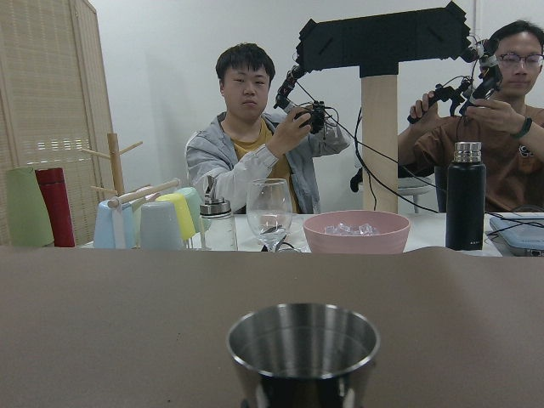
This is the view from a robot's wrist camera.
<question>Along the viewing direction, how far away is the spot at (147, 363)?
[A] 12.4 inches
[B] 27.0 inches</question>
<answer>A</answer>
<question>Please determine how far apart the spot at (154, 376) and the spot at (461, 323) are.
[A] 22.3 inches
[B] 10.2 inches
[C] 48.5 inches</question>
<answer>B</answer>
<question>What's the camera depth reading for the spot at (236, 137)?
[A] 109.3 inches
[B] 26.9 inches
[C] 54.2 inches</question>
<answer>C</answer>
